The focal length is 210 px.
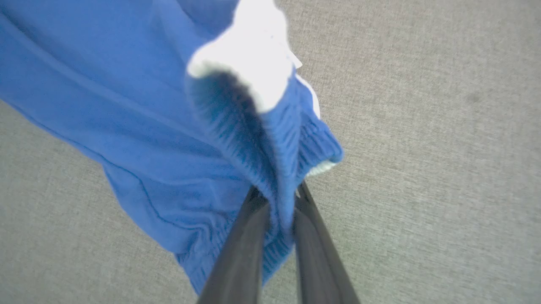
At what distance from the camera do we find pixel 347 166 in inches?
5.14

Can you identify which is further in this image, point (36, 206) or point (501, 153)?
point (36, 206)

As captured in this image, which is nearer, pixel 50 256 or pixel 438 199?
pixel 438 199

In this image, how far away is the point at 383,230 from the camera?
0.400 ft

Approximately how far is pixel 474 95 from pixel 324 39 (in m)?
0.106

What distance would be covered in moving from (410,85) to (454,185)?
0.226 feet

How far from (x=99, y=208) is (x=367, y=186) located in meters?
0.179

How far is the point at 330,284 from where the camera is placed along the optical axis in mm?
52

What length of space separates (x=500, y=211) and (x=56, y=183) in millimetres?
296

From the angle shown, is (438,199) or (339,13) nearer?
(438,199)

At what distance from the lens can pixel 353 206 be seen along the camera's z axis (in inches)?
4.95

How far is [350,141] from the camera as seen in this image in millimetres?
133

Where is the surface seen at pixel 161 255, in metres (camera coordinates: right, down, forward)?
(-0.070, 0.067, 0.133)

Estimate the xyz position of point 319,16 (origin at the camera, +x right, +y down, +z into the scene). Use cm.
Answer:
(3.7, -10.1, 15.5)

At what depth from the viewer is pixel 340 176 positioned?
0.130 m

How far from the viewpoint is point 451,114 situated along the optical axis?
0.430ft

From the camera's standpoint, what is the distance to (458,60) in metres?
0.139

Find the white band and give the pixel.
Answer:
[250, 59]
